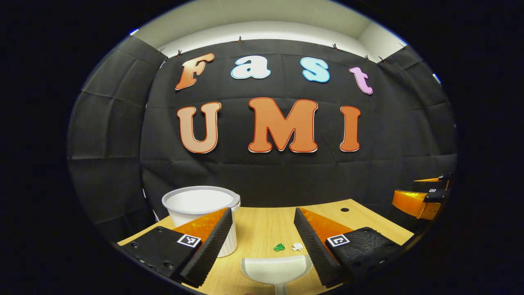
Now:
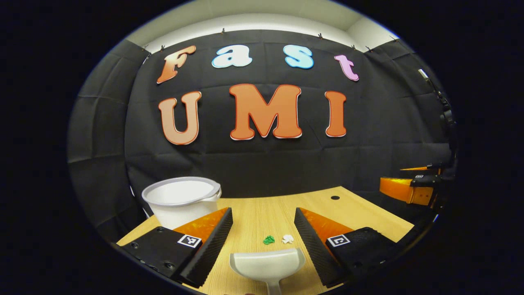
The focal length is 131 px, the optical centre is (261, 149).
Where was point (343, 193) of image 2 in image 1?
[352, 206]
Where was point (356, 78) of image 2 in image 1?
[370, 91]
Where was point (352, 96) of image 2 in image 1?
[366, 110]
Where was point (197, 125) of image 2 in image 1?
[216, 136]
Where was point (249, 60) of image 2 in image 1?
[268, 72]
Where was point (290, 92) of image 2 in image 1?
[307, 107]
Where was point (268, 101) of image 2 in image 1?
[286, 115]
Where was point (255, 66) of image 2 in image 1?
[273, 79]
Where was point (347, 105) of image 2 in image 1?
[361, 120]
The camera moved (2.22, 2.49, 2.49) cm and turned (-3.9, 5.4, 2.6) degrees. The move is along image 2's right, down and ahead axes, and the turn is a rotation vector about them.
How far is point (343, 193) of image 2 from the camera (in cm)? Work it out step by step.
In image 1: (352, 206)
Lens distortion: too large to triangulate
Depth by eye ≈ 59.2 cm
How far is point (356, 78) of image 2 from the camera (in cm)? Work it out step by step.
In image 1: (370, 91)
Lens distortion: too large to triangulate
Depth by eye ≈ 51.9 cm
